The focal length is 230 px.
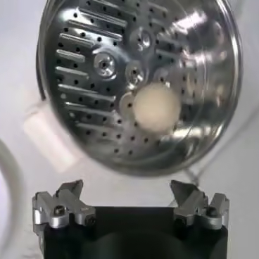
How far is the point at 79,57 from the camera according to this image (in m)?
0.333

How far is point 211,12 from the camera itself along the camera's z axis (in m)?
0.367

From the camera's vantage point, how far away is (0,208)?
41.3 centimetres

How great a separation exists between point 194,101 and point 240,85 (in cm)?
7.4

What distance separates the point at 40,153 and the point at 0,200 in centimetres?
11.0

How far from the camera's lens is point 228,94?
1.195 feet

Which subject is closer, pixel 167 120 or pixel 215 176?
pixel 167 120

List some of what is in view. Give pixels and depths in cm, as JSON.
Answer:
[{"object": "steamer", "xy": [212, 120], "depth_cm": 35.8}]

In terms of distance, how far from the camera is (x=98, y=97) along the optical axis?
349mm

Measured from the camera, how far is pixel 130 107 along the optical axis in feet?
1.214

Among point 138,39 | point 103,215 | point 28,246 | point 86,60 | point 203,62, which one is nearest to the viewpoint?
point 103,215

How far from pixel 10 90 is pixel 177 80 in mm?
308

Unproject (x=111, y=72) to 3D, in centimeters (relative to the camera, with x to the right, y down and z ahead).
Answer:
(-2.8, -8.7, 35.4)

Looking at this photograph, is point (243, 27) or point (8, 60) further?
point (243, 27)

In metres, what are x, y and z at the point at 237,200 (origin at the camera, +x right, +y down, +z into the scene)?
(0.304, 0.202, 0.672)

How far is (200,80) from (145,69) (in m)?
0.106

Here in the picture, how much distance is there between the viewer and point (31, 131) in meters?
0.271

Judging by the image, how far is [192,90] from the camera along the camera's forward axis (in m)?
0.409
